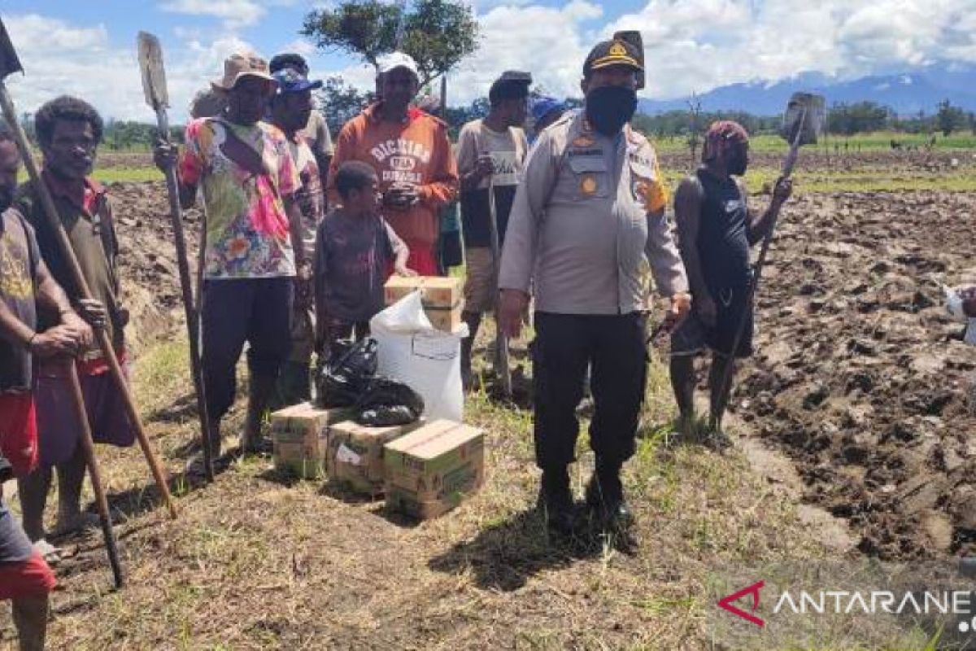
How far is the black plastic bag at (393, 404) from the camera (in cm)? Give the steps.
Endpoints: (355, 403), (424, 403)
Real size ≈ 37.5 cm
Size in the image = 424 − 355 = 69 px
Focal length ≈ 820 px
Depth = focal length × real size ÷ size in the image = 820 × 37.5 ÷ 69 = 445.7 cm
